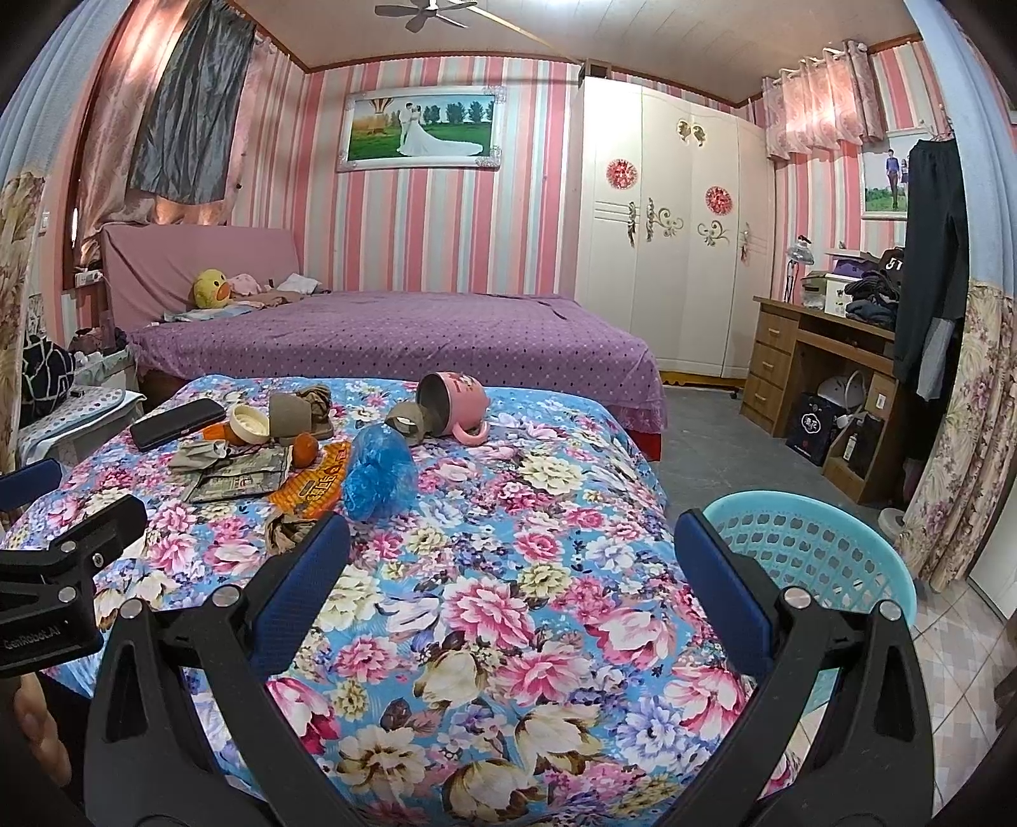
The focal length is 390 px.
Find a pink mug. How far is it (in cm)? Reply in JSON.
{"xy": [457, 400], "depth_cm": 45.5}
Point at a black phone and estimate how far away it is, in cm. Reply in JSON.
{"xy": [175, 423], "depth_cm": 40.2}
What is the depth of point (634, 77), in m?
2.371
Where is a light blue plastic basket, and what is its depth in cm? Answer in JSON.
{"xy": [806, 544], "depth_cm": 33.7}
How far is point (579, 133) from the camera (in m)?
2.251
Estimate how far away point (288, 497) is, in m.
0.320
